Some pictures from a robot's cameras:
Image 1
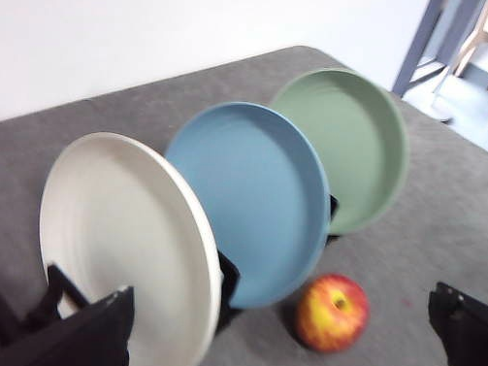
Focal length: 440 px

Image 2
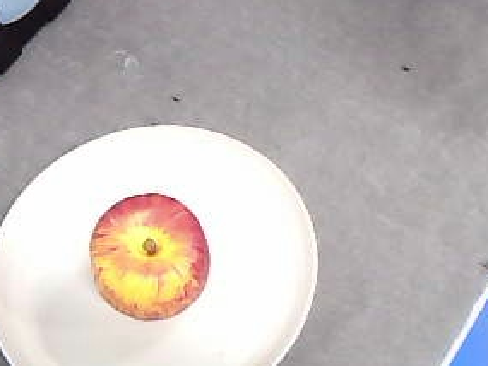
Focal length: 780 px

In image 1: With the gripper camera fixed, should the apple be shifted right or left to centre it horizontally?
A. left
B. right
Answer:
A
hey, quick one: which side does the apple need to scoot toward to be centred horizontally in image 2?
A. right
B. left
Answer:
A
